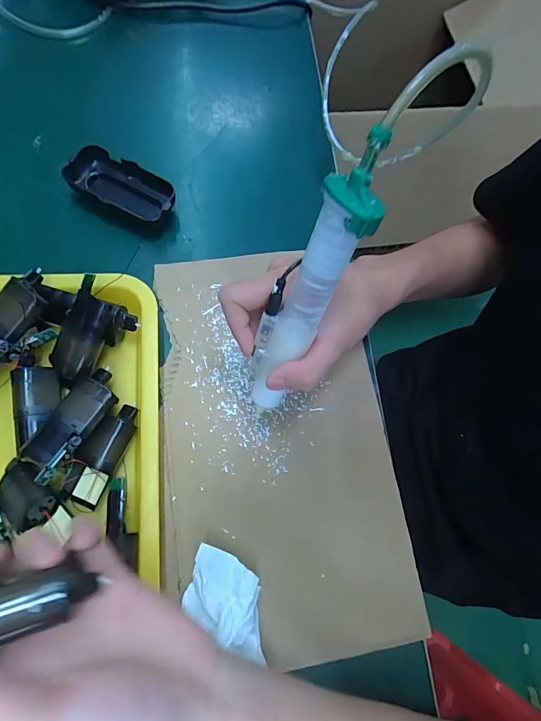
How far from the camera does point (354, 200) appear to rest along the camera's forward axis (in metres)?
0.184

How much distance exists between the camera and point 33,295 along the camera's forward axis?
29.5 cm

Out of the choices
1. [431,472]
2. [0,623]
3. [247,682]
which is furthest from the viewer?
[431,472]

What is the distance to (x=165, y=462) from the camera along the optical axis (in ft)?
1.018

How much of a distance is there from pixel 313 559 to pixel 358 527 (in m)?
0.047

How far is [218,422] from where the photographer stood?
0.327m

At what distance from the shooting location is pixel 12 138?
0.422 metres

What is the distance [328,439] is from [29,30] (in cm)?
61.2

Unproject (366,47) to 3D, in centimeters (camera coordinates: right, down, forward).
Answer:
(20.6, -67.4, 86.7)

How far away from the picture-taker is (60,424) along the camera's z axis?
278mm

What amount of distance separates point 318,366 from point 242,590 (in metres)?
0.173

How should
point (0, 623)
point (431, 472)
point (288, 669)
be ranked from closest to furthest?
point (0, 623)
point (288, 669)
point (431, 472)

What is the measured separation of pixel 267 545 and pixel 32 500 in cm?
18.7

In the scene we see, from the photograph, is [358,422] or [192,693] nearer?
[192,693]

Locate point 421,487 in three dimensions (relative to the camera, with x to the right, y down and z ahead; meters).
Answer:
(0.156, 0.133, 0.375)

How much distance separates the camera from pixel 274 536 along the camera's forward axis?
11.87 inches

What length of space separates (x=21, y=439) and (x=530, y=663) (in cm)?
140.5

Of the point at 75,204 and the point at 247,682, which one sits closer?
the point at 247,682

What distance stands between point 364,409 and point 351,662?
0.209 m

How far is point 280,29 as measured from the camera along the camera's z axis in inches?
21.21

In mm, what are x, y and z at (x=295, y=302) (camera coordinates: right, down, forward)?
(15, -35, 231)

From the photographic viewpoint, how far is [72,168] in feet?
1.286

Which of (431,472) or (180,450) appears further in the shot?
(431,472)
